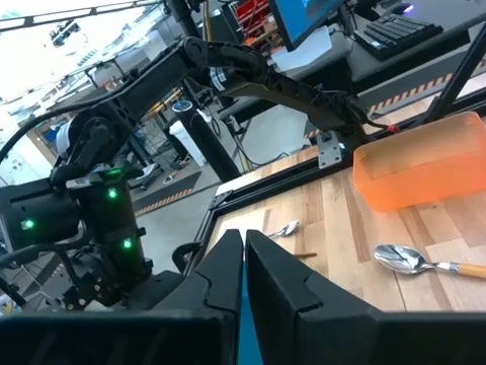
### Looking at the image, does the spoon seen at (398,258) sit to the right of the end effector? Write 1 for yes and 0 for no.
1

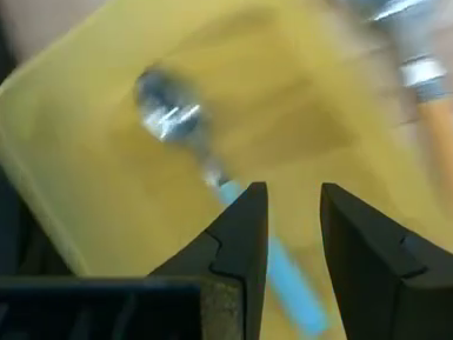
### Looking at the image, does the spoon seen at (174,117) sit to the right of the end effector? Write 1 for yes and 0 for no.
0

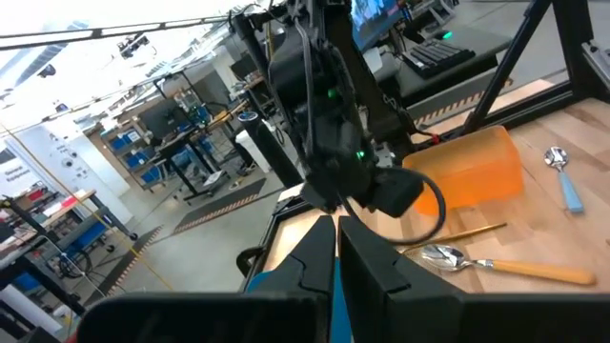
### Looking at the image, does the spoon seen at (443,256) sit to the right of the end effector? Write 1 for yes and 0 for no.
1

